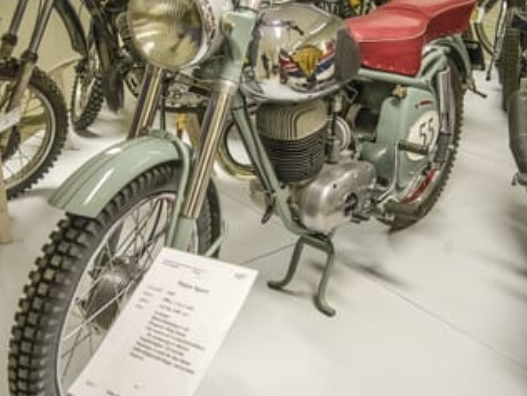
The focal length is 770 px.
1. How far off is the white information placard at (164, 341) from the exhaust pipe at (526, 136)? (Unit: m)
1.41 m
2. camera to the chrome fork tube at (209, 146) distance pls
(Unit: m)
1.48 m
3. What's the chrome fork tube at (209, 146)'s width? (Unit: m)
0.03 m
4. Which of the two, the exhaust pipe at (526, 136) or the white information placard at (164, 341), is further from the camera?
The exhaust pipe
